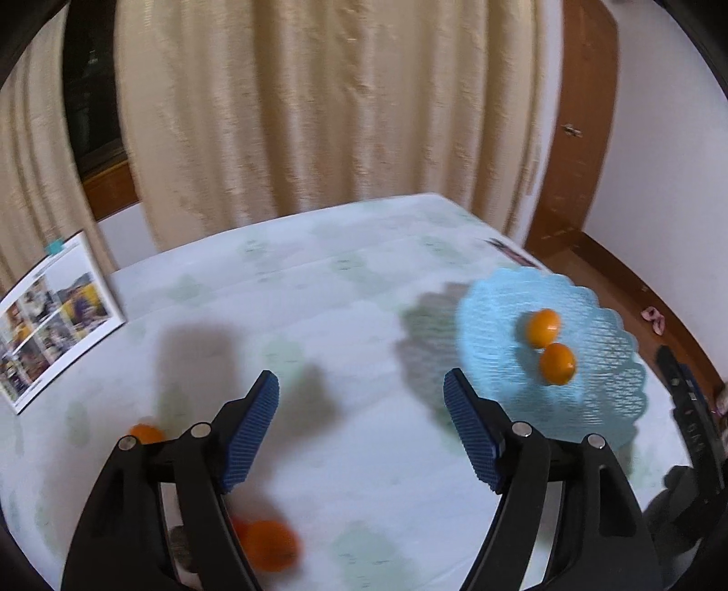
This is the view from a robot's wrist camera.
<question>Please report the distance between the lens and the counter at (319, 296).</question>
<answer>about 31.6 centimeters</answer>
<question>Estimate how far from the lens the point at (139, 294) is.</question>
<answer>about 31.5 centimeters</answer>
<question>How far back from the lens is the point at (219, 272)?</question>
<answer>about 34.7 centimeters</answer>
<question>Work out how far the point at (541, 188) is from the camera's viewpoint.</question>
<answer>about 117.7 centimeters</answer>
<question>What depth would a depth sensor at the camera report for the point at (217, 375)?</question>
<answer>about 23.6 centimeters</answer>
